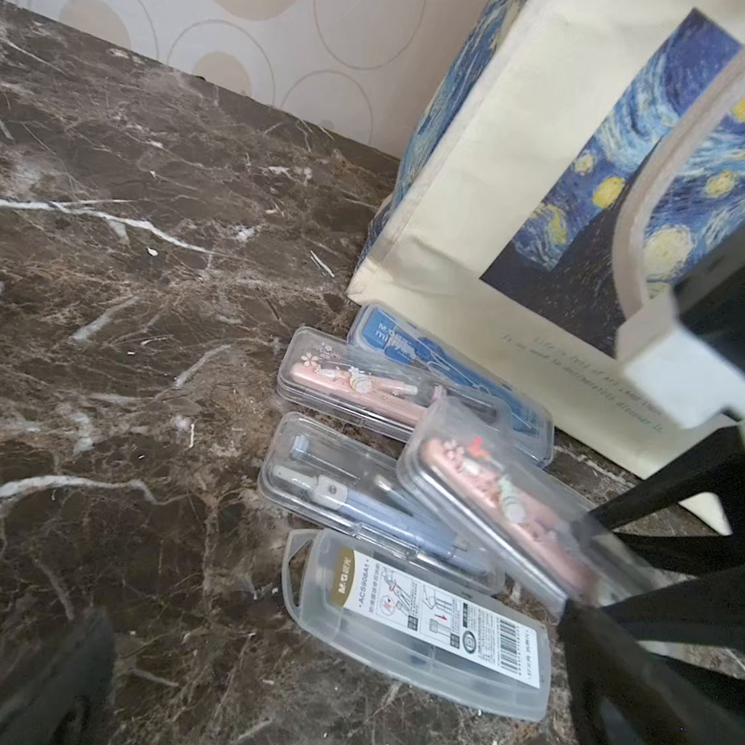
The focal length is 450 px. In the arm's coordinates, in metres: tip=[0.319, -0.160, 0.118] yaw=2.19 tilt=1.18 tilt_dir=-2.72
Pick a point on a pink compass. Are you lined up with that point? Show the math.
Pink compass: at (497, 506)
Going straight down, the gripper lands at: (218, 688)
Offset right in the image ≈ 0.090 m
Offset up in the image ≈ 0.056 m
Image right, in the arm's axes = (cos(yaw), sin(yaw)) = (cos(2.19), sin(2.19)) = (-0.580, 0.814)
Image up, in the arm's axes = (-sin(yaw), cos(yaw)) = (-0.814, -0.580)
Move = offset right × image right + offset up × image up = 0.090 × (-0.580, 0.814) + 0.056 × (-0.814, -0.580) = (-0.098, 0.041) m
Target = tip + move = (0.319, -0.160) + (-0.098, 0.041) = (0.221, -0.119) m
Distance to move = √((-0.098)² + 0.041²) = 0.106 m
Lined up (within 0.02 m)? 0.106 ≥ 0.02, so no
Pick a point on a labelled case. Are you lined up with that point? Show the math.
Labelled case: at (420, 623)
Going straight down, the gripper lands at: (218, 688)
Offset right in the image ≈ 0.082 m
Offset up in the image ≈ 0.024 m
Image right, in the arm's axes = (cos(yaw), sin(yaw)) = (cos(2.19), sin(2.19)) = (-0.580, 0.814)
Image up, in the arm's axes = (-sin(yaw), cos(yaw)) = (-0.814, -0.580)
Move = offset right × image right + offset up × image up = 0.082 × (-0.580, 0.814) + 0.024 × (-0.814, -0.580) = (-0.067, 0.053) m
Target = tip + move = (0.319, -0.160) + (-0.067, 0.053) = (0.252, -0.107) m
Distance to move = √((-0.067)² + 0.053²) = 0.085 m
Lined up (within 0.02 m)? 0.085 ≥ 0.02, so no
